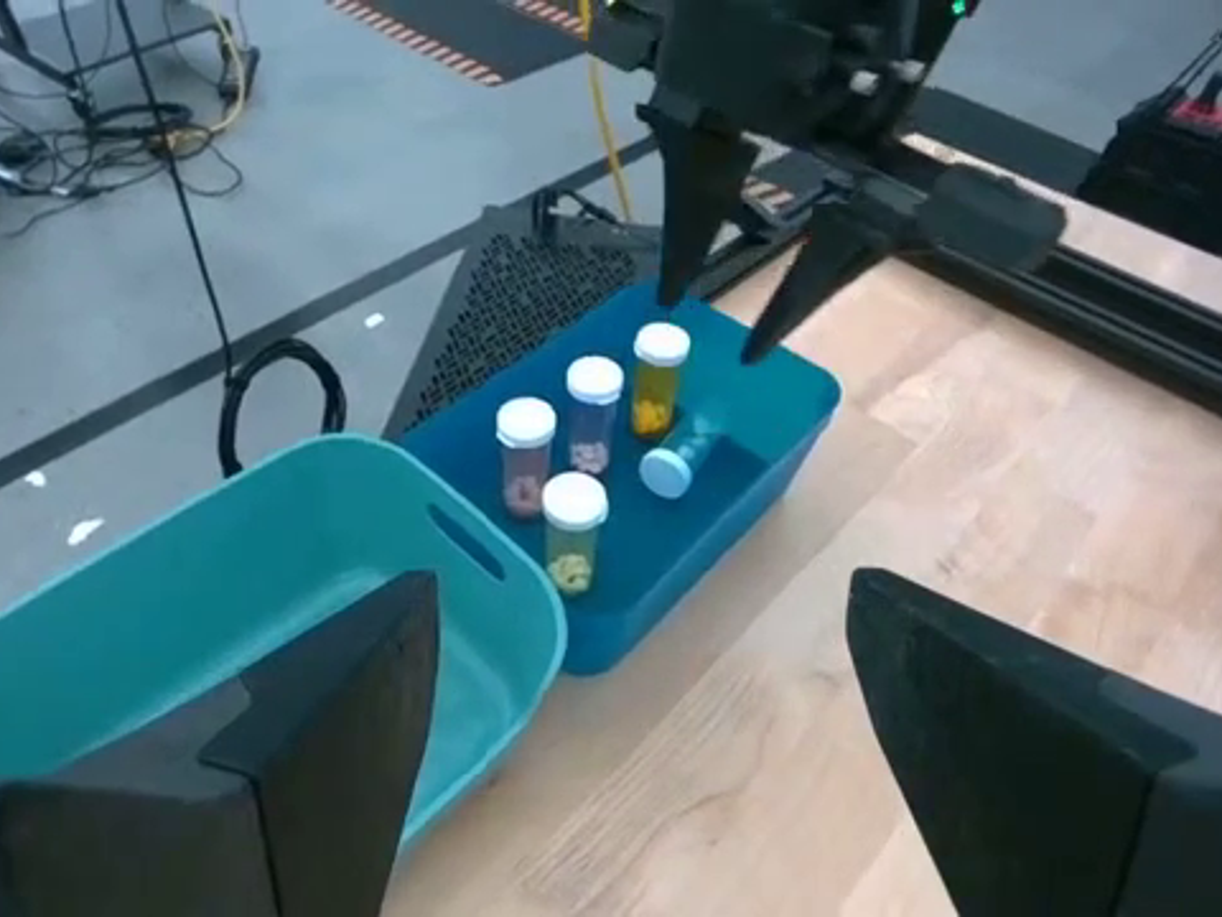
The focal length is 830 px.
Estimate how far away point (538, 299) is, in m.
0.969
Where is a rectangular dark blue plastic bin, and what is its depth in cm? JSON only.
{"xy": [775, 398], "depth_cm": 41.9}
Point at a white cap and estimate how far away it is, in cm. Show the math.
Position in the image: (576, 495)
Opposite edges: (543, 501), (607, 501)
Size in pixels = 607 - 543 = 64 px
Physical size ≈ 2.6 cm
Depth = focal length * physical size / size in pixels = 830 * 2.6 / 64 = 33.7 cm
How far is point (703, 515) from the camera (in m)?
0.418
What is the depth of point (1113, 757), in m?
0.061
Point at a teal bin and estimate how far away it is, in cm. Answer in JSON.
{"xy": [339, 518], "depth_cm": 35.7}
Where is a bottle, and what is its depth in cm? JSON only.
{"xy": [525, 421], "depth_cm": 36.8}
